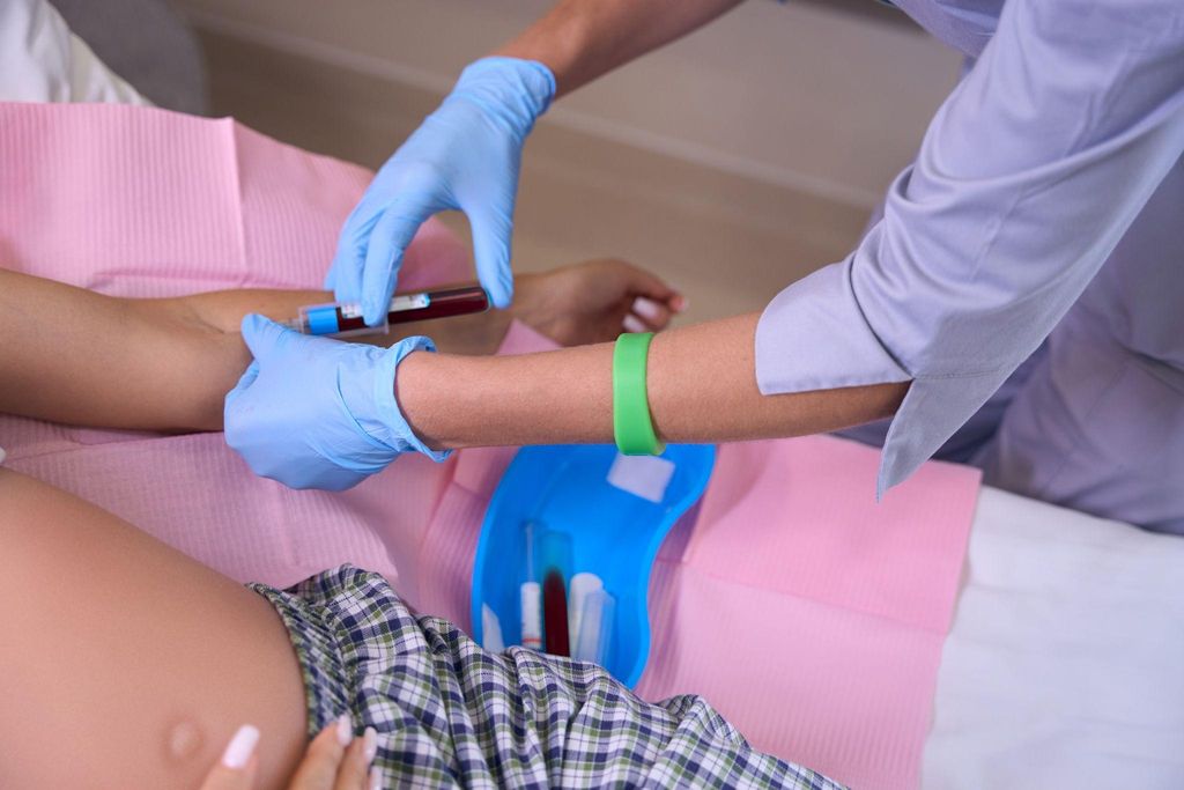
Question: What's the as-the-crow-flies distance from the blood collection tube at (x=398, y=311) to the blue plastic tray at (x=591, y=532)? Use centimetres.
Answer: Approximately 15.7 centimetres

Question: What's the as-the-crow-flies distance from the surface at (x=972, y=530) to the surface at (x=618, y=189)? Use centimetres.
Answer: Approximately 50.1 centimetres

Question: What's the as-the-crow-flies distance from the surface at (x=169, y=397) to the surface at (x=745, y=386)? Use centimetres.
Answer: Approximately 28.7 centimetres

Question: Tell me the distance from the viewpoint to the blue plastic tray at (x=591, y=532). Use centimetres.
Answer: Approximately 83.1 centimetres

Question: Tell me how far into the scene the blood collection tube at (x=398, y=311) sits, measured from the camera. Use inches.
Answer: Approximately 31.5 inches

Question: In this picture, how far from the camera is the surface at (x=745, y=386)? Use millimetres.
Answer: Approximately 675 millimetres

